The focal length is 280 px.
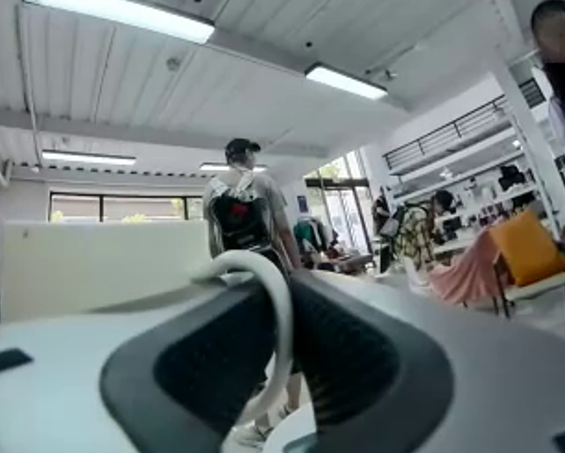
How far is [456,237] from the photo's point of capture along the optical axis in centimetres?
372.7

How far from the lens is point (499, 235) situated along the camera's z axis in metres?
1.803

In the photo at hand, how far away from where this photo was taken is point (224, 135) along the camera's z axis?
4.070 metres

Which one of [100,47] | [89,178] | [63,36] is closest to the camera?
[63,36]

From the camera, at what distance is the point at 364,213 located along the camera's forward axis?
6.969m

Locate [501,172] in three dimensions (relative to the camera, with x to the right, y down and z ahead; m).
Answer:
(3.631, -0.648, 3.915)

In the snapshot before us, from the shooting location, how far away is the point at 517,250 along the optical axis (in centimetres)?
169.8

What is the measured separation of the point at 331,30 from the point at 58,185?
541.9 cm

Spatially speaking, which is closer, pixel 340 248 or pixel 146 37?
pixel 146 37

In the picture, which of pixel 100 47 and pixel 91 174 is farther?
pixel 91 174

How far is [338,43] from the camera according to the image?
236.5cm

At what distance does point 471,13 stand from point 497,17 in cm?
50.2

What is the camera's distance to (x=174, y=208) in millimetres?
5787

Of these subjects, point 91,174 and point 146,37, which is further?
point 91,174

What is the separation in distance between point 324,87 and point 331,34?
3.274ft

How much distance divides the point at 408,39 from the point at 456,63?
1.315m

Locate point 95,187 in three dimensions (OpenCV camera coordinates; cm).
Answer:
(-363.6, -55.2, 481.7)

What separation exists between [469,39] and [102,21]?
4.123m

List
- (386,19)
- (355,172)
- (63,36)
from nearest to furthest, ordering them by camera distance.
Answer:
(63,36)
(386,19)
(355,172)

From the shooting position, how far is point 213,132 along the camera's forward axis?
3887 mm

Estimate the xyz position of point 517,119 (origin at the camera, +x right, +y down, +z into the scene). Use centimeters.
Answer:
(308.9, -115.1, 279.7)

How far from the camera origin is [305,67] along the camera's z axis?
252.5cm

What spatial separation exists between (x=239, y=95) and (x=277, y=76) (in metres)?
0.543
